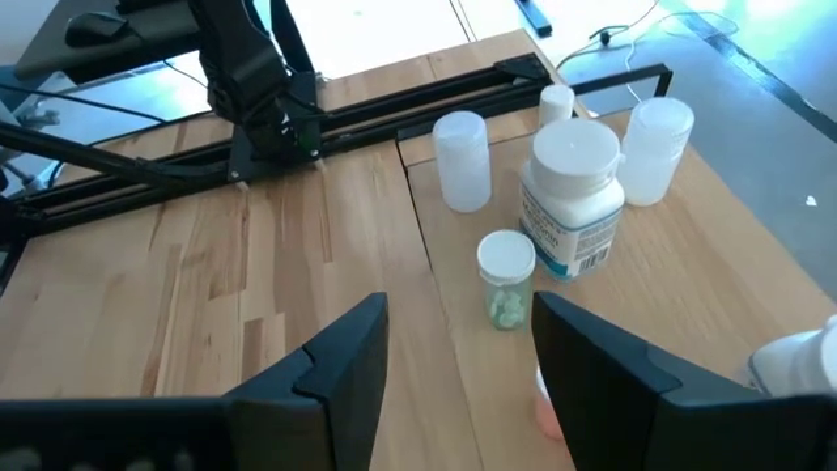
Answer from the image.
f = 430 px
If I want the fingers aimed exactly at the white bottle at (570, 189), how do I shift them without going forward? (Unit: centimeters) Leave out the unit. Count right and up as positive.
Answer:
(5.6, 0.7)
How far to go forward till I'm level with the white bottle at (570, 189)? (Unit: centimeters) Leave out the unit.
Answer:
9.5
